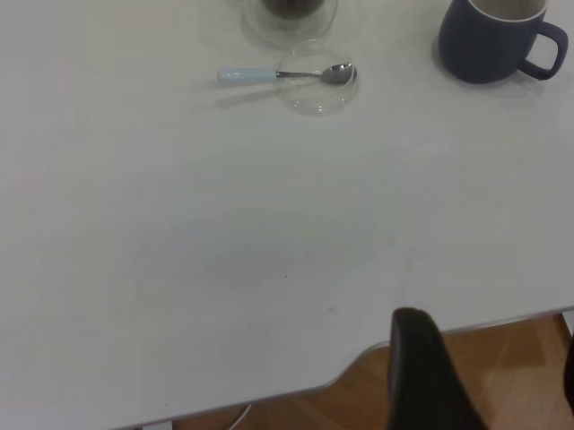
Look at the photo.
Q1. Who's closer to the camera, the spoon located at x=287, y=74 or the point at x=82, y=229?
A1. I'd say the point at x=82, y=229.

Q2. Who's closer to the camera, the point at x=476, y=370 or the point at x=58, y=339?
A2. I'd say the point at x=58, y=339.

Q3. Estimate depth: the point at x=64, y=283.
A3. About 19.3 in from the camera.

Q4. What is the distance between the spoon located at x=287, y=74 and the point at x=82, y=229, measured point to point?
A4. roughly 10.4 in

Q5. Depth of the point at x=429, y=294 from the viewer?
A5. Looks like 19.3 in.

